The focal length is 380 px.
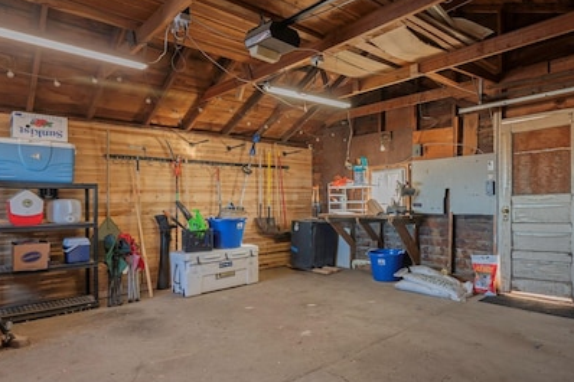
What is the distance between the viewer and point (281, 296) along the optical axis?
5.17 m

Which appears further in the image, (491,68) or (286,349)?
(491,68)

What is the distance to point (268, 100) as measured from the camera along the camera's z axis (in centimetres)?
646

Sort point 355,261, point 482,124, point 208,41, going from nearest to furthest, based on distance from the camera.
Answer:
point 208,41
point 482,124
point 355,261

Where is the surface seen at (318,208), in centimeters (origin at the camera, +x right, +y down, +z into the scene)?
(68, 35, 760)

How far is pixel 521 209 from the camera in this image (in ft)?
15.0

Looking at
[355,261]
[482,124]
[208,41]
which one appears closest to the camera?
[208,41]

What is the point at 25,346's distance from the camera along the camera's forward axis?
3792 millimetres

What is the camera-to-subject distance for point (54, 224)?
15.8 ft

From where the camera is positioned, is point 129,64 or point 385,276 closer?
point 129,64

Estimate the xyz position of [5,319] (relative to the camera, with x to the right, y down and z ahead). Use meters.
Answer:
(-2.88, 1.34, 4.38)

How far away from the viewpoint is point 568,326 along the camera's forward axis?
3455 millimetres

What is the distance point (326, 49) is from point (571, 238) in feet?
11.9

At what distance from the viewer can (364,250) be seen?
6.93 meters

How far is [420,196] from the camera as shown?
5.76 m

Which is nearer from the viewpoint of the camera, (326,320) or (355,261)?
(326,320)

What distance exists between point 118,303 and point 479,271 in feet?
15.6

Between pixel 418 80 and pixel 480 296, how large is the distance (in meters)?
3.48

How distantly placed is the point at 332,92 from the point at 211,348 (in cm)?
383

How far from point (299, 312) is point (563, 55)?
4499 mm

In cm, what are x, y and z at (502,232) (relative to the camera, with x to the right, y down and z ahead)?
(293, 57, 475)

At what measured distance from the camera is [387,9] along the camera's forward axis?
302 centimetres

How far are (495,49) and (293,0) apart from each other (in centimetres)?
207
